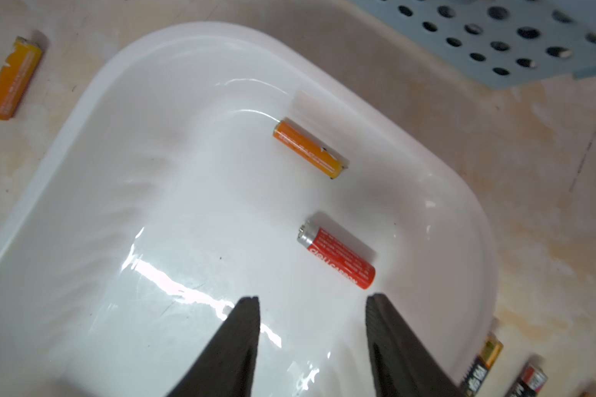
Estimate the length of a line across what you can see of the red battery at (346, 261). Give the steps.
Actual size ≈ 5.0 cm
Edge pixels: (300, 228), (372, 280)
Size in the image = √((372 - 300)² + (280 - 228)²) = 89 px
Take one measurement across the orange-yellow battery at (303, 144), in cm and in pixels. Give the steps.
Actual size ≈ 4.4 cm
Edge pixels: (276, 125), (340, 172)
Size in the image = √((340 - 276)² + (172 - 125)²) = 79 px
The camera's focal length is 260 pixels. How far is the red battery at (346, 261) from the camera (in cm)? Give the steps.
Depth = focal length · actual size / size in the image = 260 · 5.0 / 89 = 14.6 cm
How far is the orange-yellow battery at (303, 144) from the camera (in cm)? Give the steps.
Depth = focal length · actual size / size in the image = 260 · 4.4 / 79 = 14.5 cm
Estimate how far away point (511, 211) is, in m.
0.165
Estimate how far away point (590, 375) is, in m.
0.172
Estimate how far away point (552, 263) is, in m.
0.168
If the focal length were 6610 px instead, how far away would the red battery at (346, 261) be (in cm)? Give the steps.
Depth = focal length · actual size / size in the image = 6610 · 5.0 / 89 = 371.3 cm
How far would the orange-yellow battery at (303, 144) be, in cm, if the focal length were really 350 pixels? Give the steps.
Depth = focal length · actual size / size in the image = 350 · 4.4 / 79 = 19.5 cm
